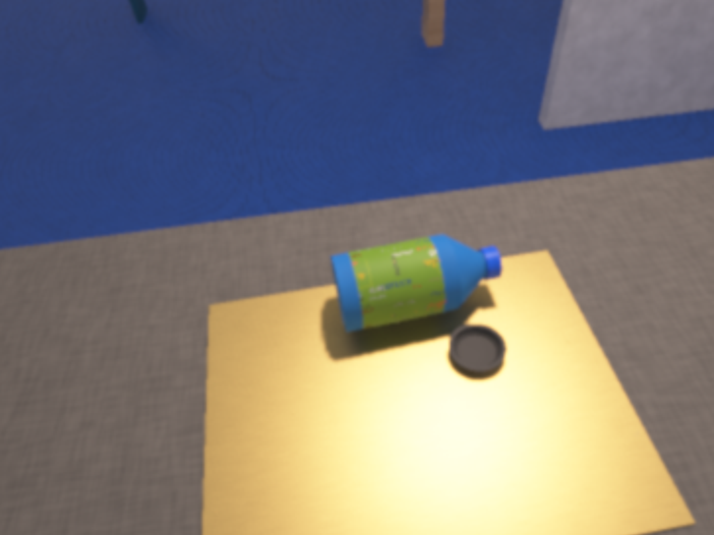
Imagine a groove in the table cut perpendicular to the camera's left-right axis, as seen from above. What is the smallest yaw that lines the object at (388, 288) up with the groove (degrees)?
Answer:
83 degrees
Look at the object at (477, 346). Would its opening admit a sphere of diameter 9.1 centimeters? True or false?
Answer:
false
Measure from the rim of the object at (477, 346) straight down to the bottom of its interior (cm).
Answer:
0.8 centimeters
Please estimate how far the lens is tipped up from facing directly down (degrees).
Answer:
44 degrees
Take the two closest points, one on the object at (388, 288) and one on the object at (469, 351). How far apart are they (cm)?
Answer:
1.6 centimeters
